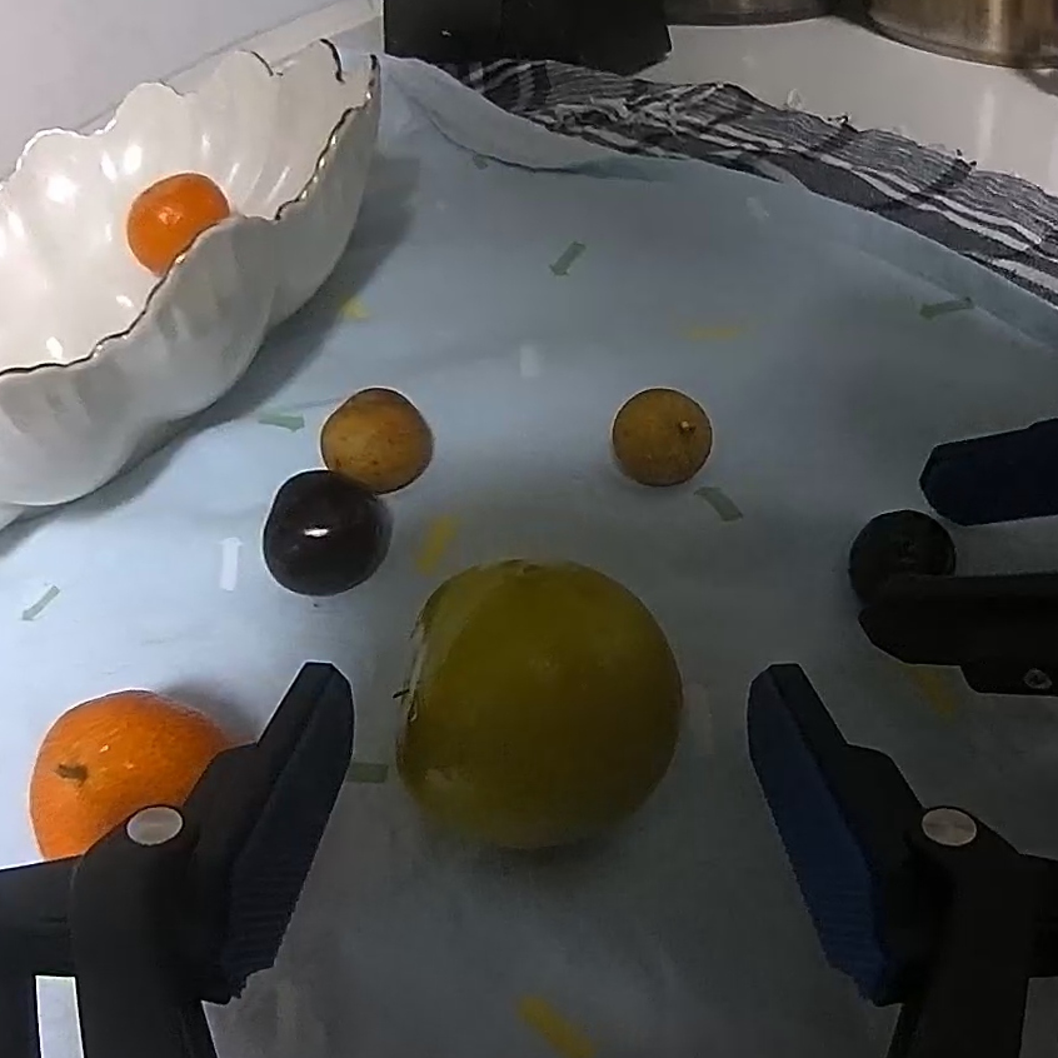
Query: The big green-yellow citrus wider than 8.8 cm? Reply YES or NO.
Result: NO
Query: which direction does the orange at (x=124, y=770) have to move sideways to be centered in the pic?
Result: right
Query: Toward the big green-yellow citrus at (x=537, y=702), how far does the orange at (x=124, y=770) need to go in each camera direction: left/right, up/down, forward/back?
Result: right by 7.0 cm, up by 1.8 cm, back by 0.6 cm
